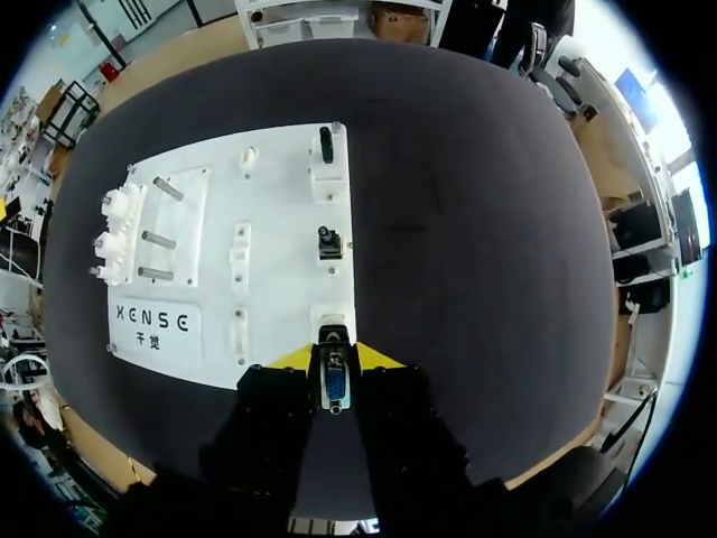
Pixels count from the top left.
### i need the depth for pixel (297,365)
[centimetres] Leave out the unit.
9.7

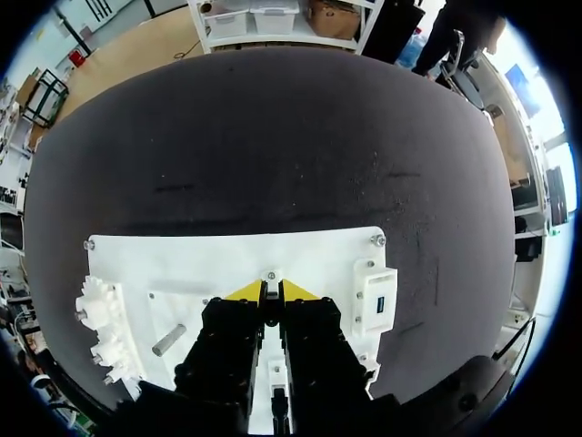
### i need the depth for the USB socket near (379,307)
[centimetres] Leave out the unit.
11.2

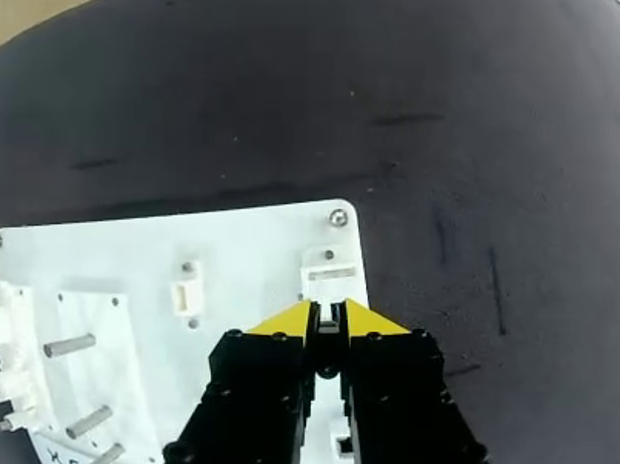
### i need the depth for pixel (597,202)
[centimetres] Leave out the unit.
17.6

